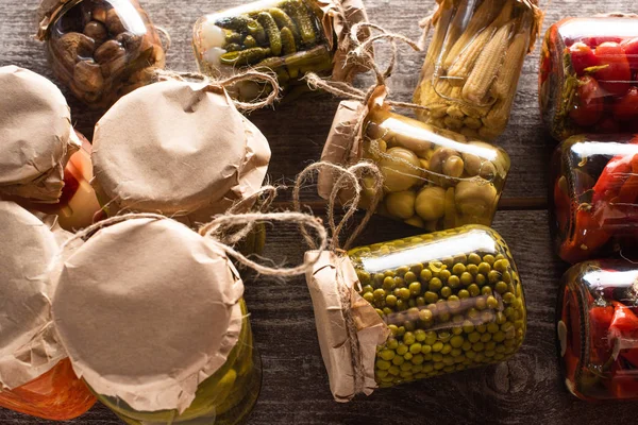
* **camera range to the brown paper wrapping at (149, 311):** 0.468 metres.
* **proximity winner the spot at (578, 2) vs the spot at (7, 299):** The spot at (7, 299).
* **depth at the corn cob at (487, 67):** 0.607 metres.
